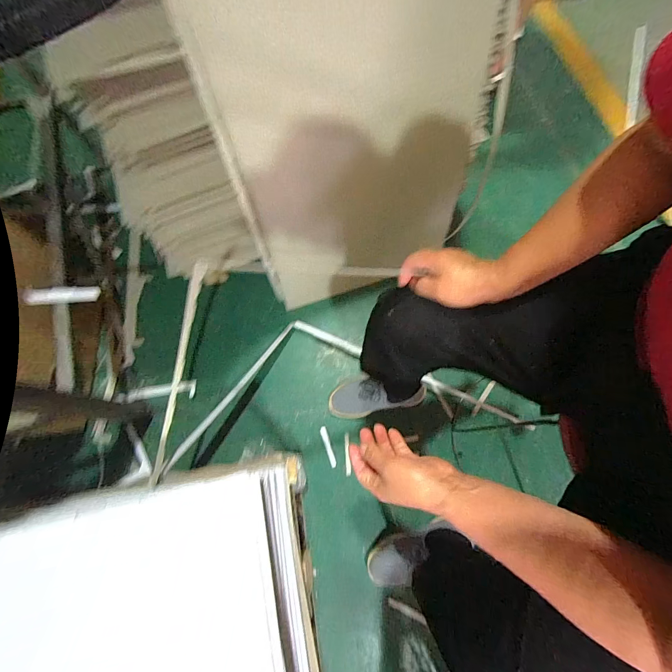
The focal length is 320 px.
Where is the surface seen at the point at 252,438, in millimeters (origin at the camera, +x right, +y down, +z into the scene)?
(-210, 257, 809)

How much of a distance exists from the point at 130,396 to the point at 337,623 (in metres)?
0.728

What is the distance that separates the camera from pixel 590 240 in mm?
318

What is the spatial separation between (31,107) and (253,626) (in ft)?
4.964

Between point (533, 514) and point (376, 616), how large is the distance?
2.048 feet

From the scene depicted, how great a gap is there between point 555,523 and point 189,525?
1.111 m

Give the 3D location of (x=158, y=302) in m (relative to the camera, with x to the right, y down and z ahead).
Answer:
(-0.534, -0.101, 0.970)

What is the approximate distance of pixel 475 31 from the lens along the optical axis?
0.592 m

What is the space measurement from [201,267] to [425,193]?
22.12 inches

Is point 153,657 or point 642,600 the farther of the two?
point 153,657

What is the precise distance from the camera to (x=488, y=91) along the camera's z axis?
26.78 inches

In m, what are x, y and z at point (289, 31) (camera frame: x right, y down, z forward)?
(-0.069, -0.446, 0.472)

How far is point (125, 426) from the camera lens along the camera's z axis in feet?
2.662

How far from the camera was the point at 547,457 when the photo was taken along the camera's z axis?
76.4cm

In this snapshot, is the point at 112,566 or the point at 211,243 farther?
the point at 112,566

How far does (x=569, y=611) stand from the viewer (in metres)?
0.262

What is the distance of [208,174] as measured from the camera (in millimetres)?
580

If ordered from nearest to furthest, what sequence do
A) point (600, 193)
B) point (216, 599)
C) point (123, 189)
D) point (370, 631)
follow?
point (600, 193), point (123, 189), point (370, 631), point (216, 599)

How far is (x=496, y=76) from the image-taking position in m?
0.658

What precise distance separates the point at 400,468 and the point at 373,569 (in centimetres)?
52.2

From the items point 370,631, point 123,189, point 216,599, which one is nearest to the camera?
point 123,189

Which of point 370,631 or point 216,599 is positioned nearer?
point 370,631

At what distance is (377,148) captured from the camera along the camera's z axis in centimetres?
65.5
